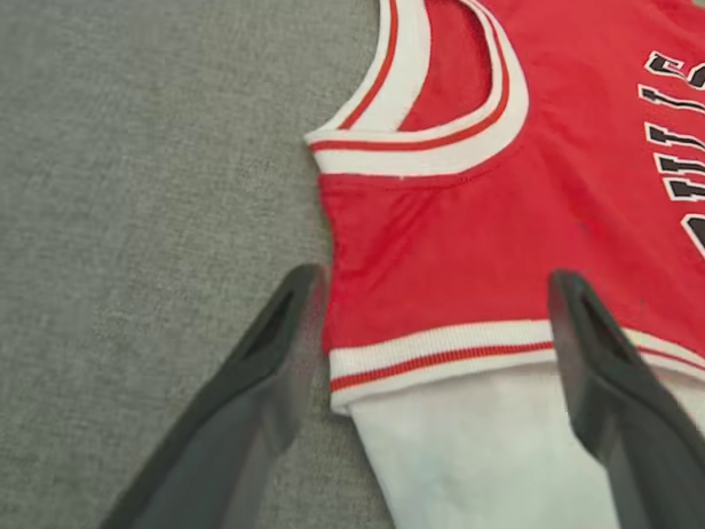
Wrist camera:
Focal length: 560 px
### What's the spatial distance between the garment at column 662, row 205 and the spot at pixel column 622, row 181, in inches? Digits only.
0.7

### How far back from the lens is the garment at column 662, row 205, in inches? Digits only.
7.9

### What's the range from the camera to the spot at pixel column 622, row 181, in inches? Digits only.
8.0

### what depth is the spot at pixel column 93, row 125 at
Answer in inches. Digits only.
6.8

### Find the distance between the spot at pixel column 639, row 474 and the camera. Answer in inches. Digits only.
2.7

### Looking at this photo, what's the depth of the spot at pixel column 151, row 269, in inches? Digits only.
6.1

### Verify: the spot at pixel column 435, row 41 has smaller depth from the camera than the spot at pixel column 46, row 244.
No

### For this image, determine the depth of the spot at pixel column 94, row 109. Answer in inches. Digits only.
7.0

